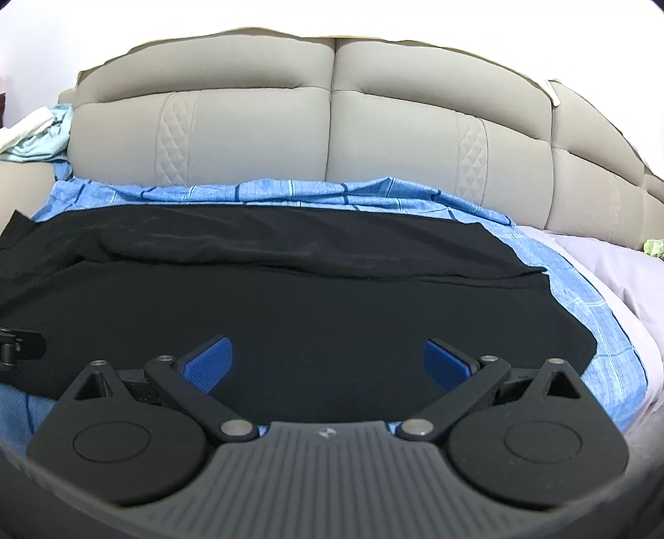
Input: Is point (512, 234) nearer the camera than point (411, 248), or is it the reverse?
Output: Point (411, 248).
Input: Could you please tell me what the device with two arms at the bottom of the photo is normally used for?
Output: It is a gripper, normally used for grasping and holding objects.
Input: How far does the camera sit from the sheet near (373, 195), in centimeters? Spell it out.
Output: Sixty-one centimetres.
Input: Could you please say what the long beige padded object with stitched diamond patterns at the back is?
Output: It looks like a padded backrest, such as that of a sofa or a headboard.
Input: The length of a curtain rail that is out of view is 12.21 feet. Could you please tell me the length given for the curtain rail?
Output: 12.21 feet
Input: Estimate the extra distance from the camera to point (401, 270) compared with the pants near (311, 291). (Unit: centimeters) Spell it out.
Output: Five centimetres.
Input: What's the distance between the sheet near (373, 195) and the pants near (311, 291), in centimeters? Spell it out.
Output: Thirty-four centimetres.
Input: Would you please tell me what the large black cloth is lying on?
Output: The black cloth is lying on a blue checked fabric.
